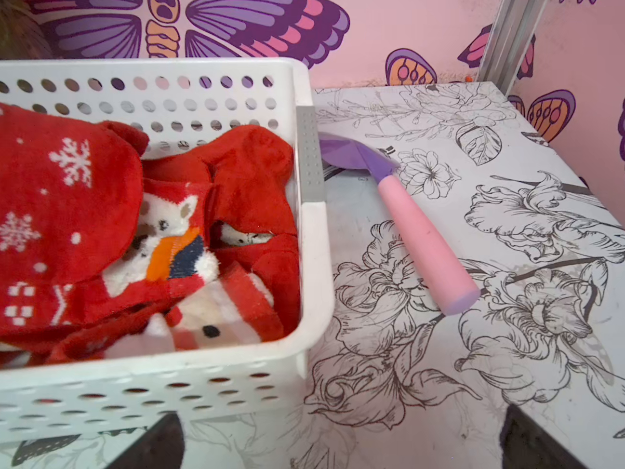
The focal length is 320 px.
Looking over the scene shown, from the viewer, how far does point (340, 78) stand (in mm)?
418

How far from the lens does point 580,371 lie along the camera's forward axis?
0.17m

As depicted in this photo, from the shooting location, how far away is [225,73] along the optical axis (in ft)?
0.79

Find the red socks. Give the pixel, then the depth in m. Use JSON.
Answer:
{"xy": [2, 202], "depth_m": 0.151}

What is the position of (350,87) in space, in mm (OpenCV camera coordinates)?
(51, -177, 426)

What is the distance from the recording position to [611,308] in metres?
0.19

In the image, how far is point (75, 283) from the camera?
0.16m

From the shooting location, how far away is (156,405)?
0.14 meters

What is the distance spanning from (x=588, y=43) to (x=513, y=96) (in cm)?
11.2

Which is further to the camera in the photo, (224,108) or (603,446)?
(224,108)

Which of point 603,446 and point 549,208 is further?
point 549,208

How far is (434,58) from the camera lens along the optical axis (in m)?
0.41

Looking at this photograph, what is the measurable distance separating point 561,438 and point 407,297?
0.335 ft

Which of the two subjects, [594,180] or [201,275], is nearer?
[201,275]

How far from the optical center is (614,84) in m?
0.28

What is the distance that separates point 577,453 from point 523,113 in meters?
0.37

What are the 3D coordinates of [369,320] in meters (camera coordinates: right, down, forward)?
(0.035, 0.049, 0.196)

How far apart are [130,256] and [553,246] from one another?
10.89 inches
